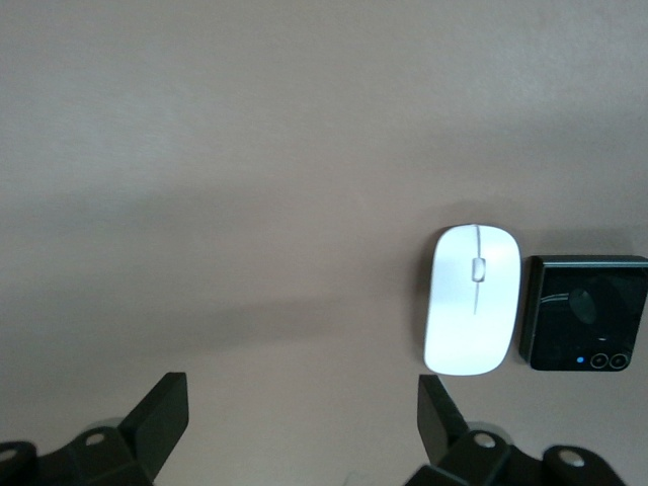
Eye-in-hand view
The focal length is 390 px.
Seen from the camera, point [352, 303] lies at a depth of 11.2in.
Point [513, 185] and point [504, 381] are 5.9in apart.
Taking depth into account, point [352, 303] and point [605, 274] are 6.7in apart.
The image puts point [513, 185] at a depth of 10.2in.
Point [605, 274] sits 10.2in from the camera.
